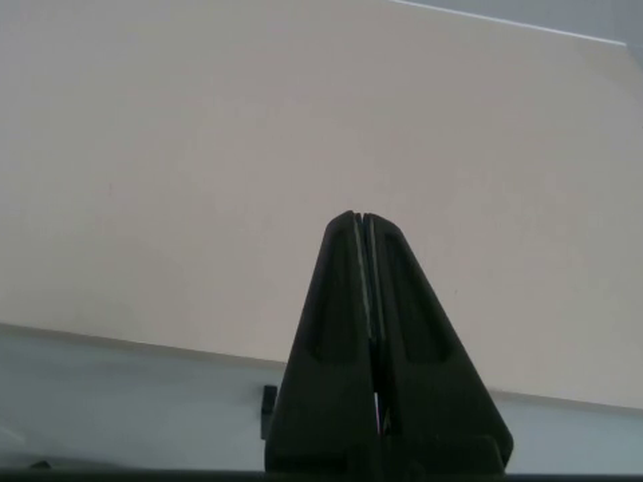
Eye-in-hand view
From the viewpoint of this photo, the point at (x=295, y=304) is 30.9 centimetres away.
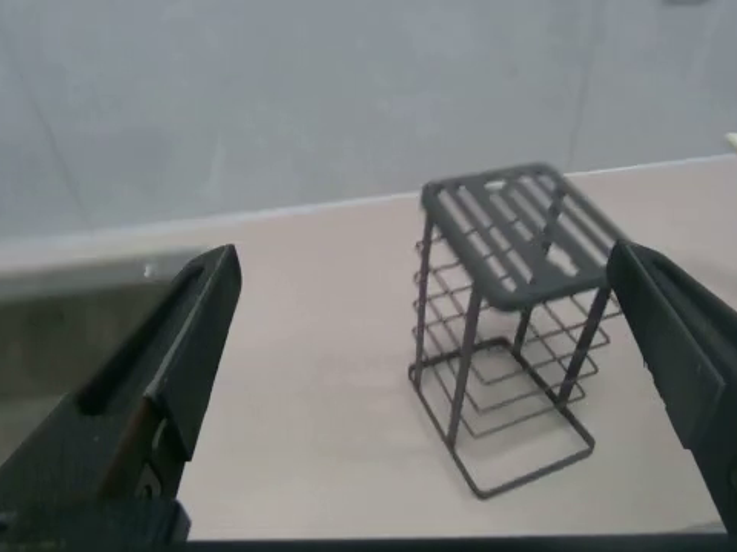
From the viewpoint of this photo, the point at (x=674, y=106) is 81.6 centimetres away.
